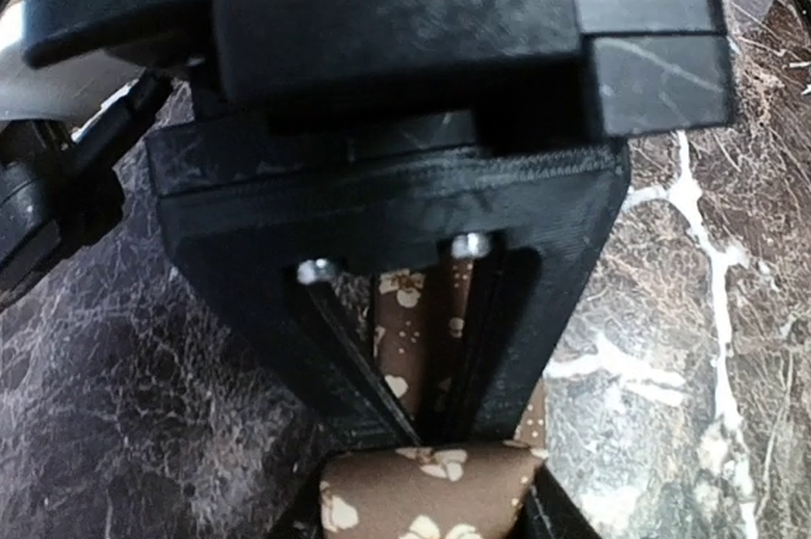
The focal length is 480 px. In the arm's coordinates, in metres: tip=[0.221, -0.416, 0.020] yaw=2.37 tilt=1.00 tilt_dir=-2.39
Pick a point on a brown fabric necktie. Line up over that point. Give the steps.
Brown fabric necktie: pixel (453, 496)
Spot straight below the gripper: (429, 469)
Gap right in the image ≈ 0.001 m
Gap up in the image ≈ -0.006 m
Image right, in the arm's axes = (cos(yaw), sin(yaw)) = (cos(2.37), sin(2.37)) = (-0.717, 0.697)
Image up, in the arm's axes = (-sin(yaw), cos(yaw)) = (-0.697, -0.717)
Move = gap right × image right + gap up × image up = 0.001 × (-0.717, 0.697) + (-0.006) × (-0.697, -0.717) = (0.003, 0.005) m
New position = tip + move = (0.221, -0.416) + (0.003, 0.005) = (0.224, -0.411) m
Distance to move = √(0.003² + 0.005²) = 0.006 m
Lined up before the move (within 0.02 m)? 0.006 < 0.02, so yes
